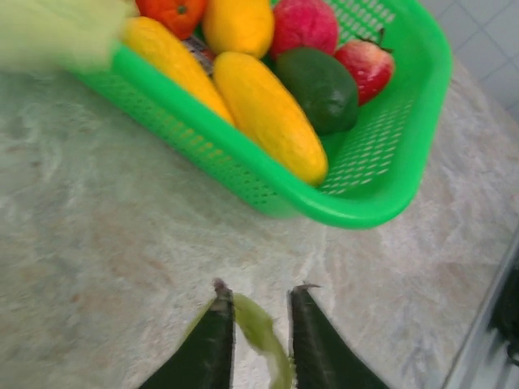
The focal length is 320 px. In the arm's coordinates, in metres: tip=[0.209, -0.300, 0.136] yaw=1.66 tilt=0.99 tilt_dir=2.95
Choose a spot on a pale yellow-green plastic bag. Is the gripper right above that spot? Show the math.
Pale yellow-green plastic bag: pixel (60, 24)
Going straight down, the gripper lands at: (184, 330)
Offset right in the picture: about -0.091 m
Offset up in the picture: about 0.134 m
Picture right, in the arm's axes = (cos(yaw), sin(yaw)) = (cos(1.66), sin(1.66)) = (-0.089, 0.996)
Picture up, in the arm's axes = (-sin(yaw), cos(yaw)) = (-0.996, -0.089)
Move = offset right * picture right + offset up * picture up = -0.091 * (-0.089, 0.996) + 0.134 * (-0.996, -0.089) = (-0.125, -0.103) m
Target = tip + move = (0.209, -0.300) + (-0.125, -0.103) = (0.084, -0.403) m
Distance to move = sqrt((-0.125)^2 + (-0.103)^2) = 0.162 m
Lined up (within 0.02 m)? 0.162 >= 0.02, so no
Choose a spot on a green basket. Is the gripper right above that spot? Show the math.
Green basket: pixel (379, 158)
Going straight down, the gripper lands at: (184, 330)
Offset right in the picture: about 0.112 m
Offset up in the picture: about 0.110 m
Picture right, in the arm's axes = (cos(yaw), sin(yaw)) = (cos(1.66), sin(1.66)) = (-0.089, 0.996)
Picture up, in the arm's axes = (-sin(yaw), cos(yaw)) = (-0.996, -0.089)
Move = offset right * picture right + offset up * picture up = 0.112 * (-0.089, 0.996) + 0.110 * (-0.996, -0.089) = (-0.120, 0.102) m
Target = tip + move = (0.209, -0.300) + (-0.120, 0.102) = (0.089, -0.198) m
Distance to move = sqrt((-0.120)^2 + 0.102^2) = 0.157 m
Lined up (within 0.02 m)? 0.157 >= 0.02, so no
